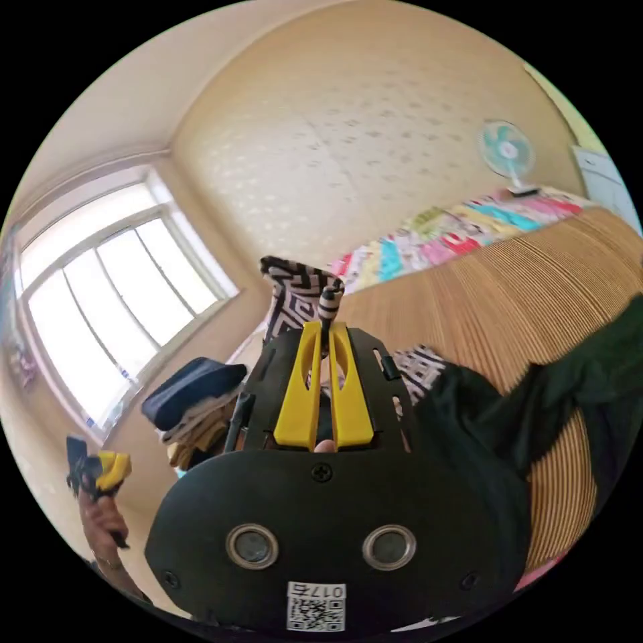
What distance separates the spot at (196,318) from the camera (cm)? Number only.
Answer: 193.4
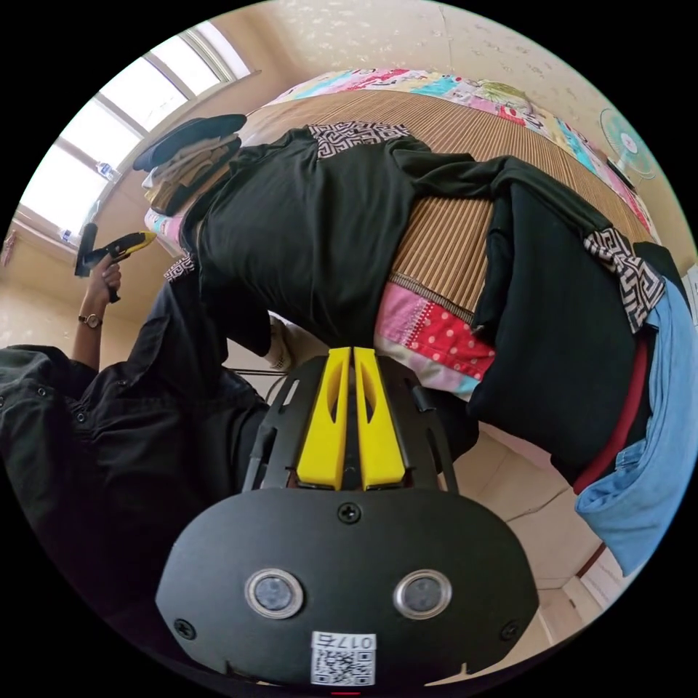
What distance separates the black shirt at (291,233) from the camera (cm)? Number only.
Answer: 36.3
